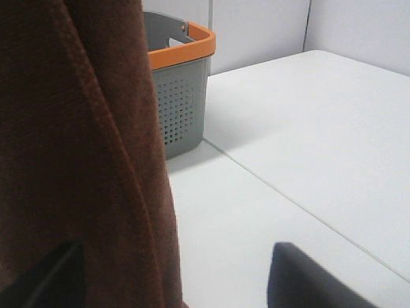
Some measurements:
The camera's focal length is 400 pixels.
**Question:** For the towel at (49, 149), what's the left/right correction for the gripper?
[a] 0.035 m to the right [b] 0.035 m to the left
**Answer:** [b] 0.035 m to the left

